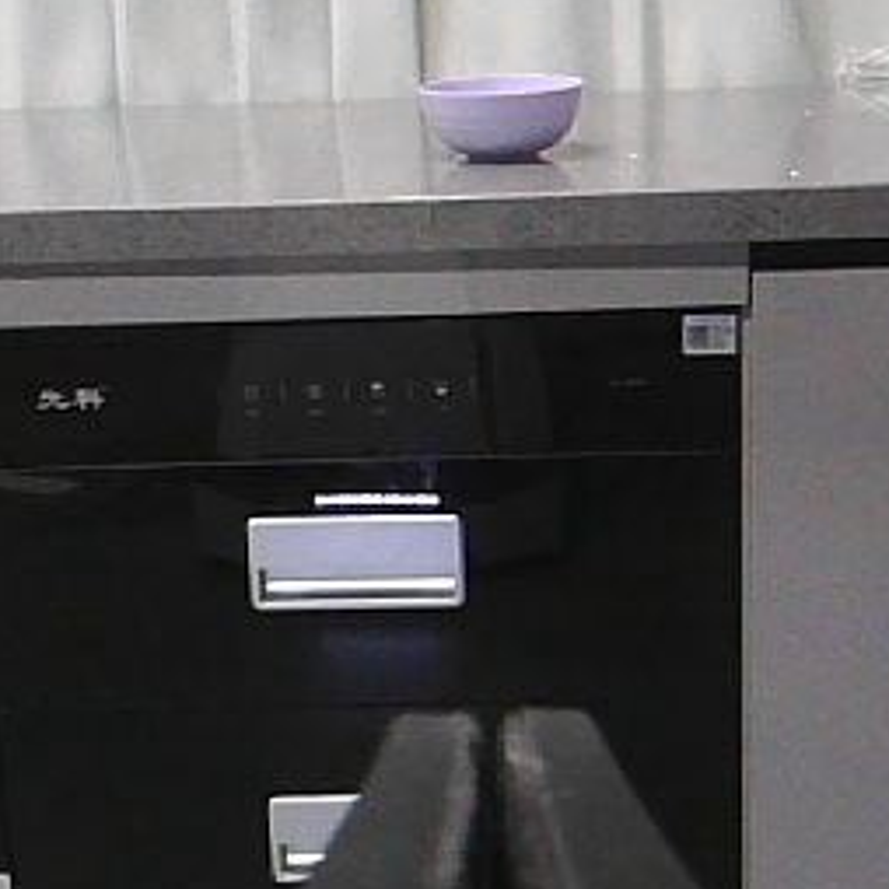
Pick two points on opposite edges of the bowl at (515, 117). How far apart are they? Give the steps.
True size ≈ 11.3 cm
Edges: (425, 117), (572, 117)
Size in the image = 572 − 425 = 147 px
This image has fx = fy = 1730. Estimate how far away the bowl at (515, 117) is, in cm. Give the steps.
Depth = focal length × true size / size in the image = 1730 × 11.3 / 147 = 133.0 cm
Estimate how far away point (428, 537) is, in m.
1.304
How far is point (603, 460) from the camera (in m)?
1.281
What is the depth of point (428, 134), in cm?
151.0
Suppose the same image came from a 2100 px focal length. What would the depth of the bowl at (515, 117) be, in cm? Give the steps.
Depth = focal length × true size / size in the image = 2100 × 11.3 / 147 = 161.4 cm
